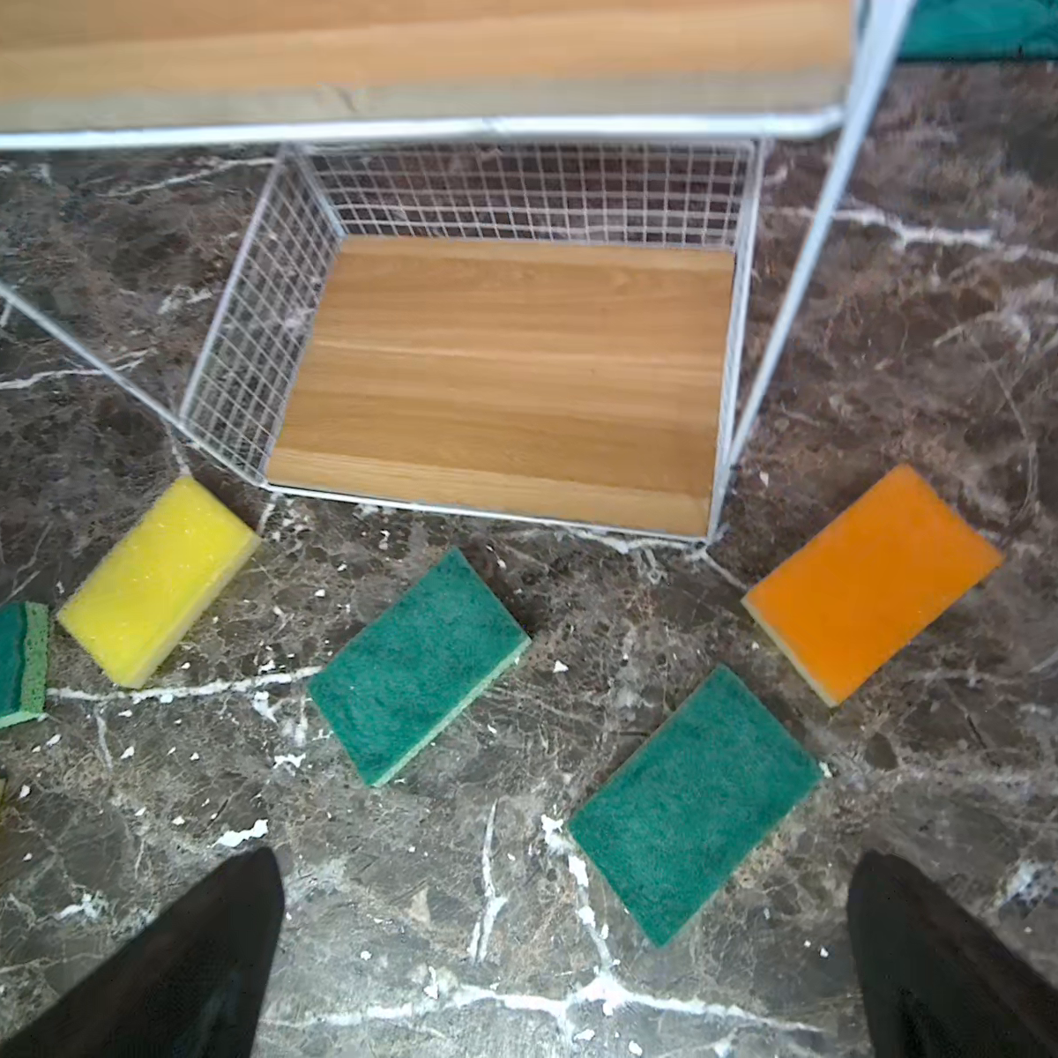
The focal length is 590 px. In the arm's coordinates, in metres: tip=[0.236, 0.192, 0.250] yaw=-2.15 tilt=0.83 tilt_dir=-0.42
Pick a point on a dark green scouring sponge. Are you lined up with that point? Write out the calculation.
Dark green scouring sponge: at (717, 777)
Where the gripper would land if lowered straight down: (629, 811)
Offset right in the picture ~ 0.045 m
Offset up in the picture ~ 0.015 m
Picture right, in the arm's axes = (cos(yaw), sin(yaw)) = (cos(-2.15), sin(-2.15)) = (-0.547, -0.837)
Picture up, in the arm's axes = (-sin(yaw), cos(yaw)) = (0.837, -0.547)
Move = offset right * picture right + offset up * picture up = 0.045 * (-0.547, -0.837) + 0.015 * (0.837, -0.547) = (-0.012, -0.046) m
Target = tip + move = (0.236, 0.192) + (-0.012, -0.046) = (0.224, 0.146) m
Length of the move = sqrt((-0.012)**2 + (-0.046)**2) = 0.048 m
Lined up (within 0.02 m)? 0.048 >= 0.02, so no
